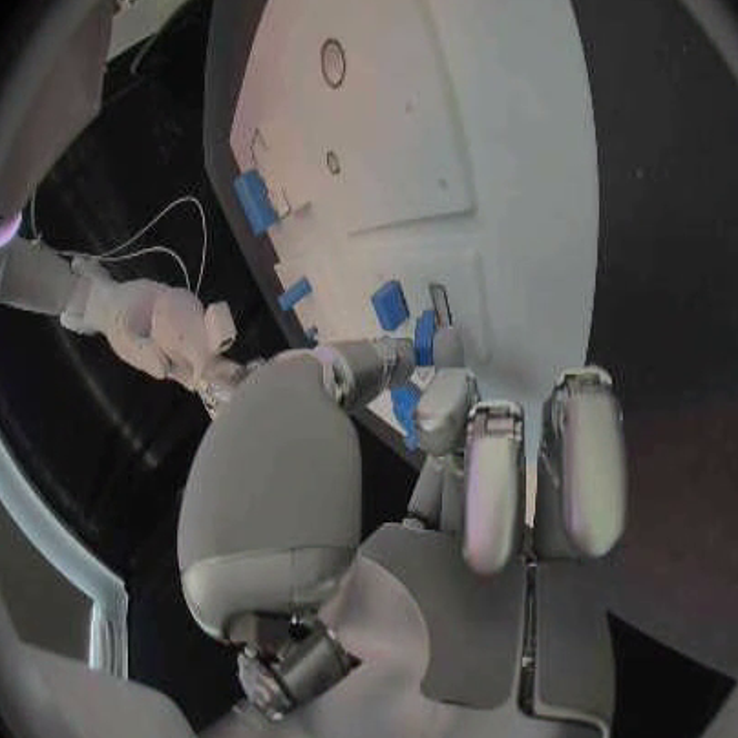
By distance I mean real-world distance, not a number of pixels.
How far is the point at (347, 214) away from the point at (492, 337)? No need to be exact.
4 in.
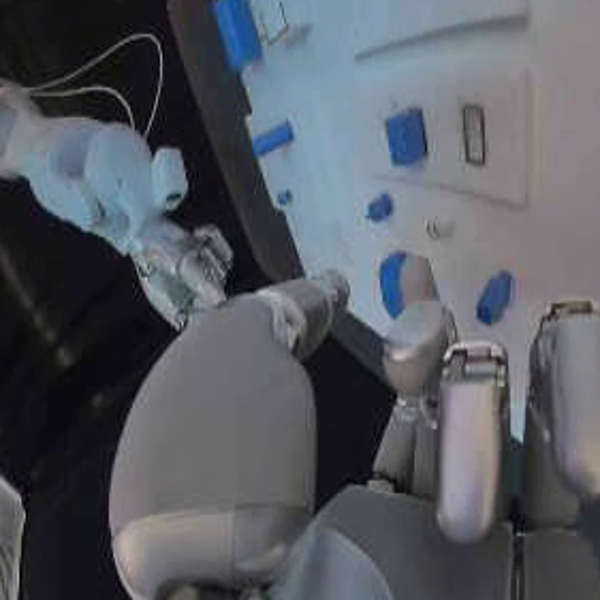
How far is the point at (532, 199) away from the point at (583, 56)? No need to be exact.
2 in.
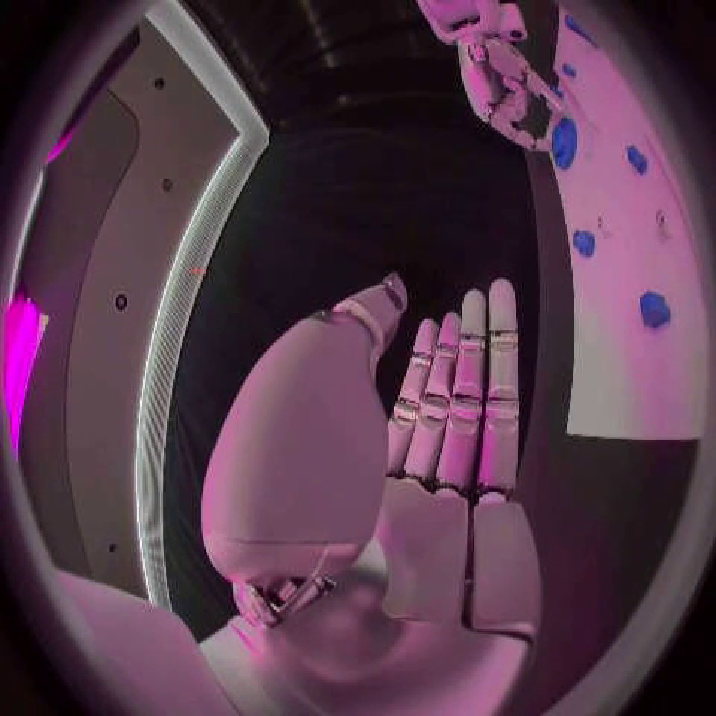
How far is the point at (211, 184) away from the point at (223, 376)? No need to be exact.
40 in.
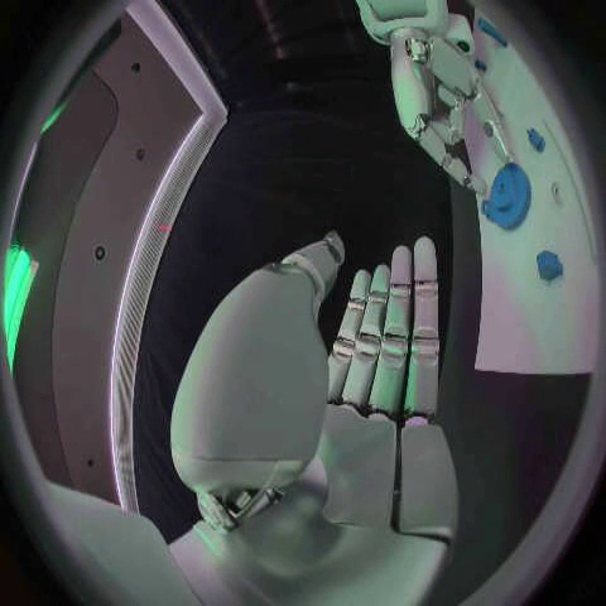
How far is the point at (163, 368) away from the point at (173, 354)? No need to be exact.
4 in.
